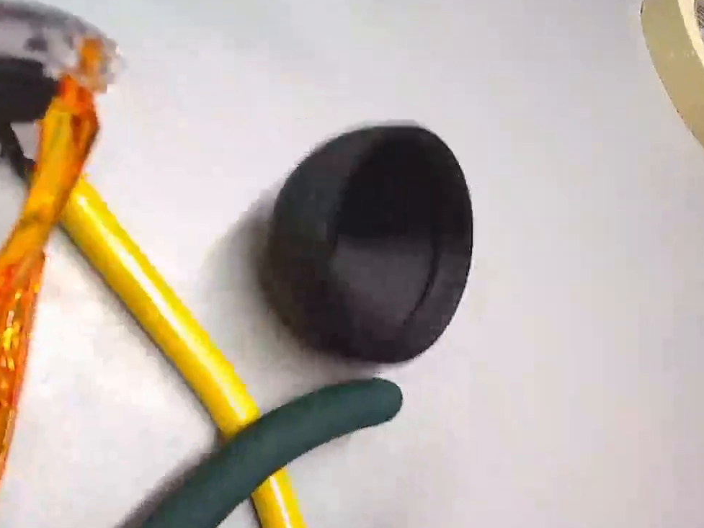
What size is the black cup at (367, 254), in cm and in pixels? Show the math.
Physical span ≈ 5.5 cm
Edge pixels: (349, 357), (391, 126)
Apparent span = √((391 − 349)² + (357 − 126)²) = 235 px
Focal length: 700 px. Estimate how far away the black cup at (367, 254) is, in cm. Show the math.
Depth = focal length × physical span / apparent span = 700 × 5.5 / 235 = 16.4 cm
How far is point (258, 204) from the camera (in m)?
0.18
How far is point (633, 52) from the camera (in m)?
0.36
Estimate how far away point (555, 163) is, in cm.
28.0
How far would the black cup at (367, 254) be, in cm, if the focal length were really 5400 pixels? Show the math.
Depth = focal length × physical span / apparent span = 5400 × 5.5 / 235 = 126.4 cm
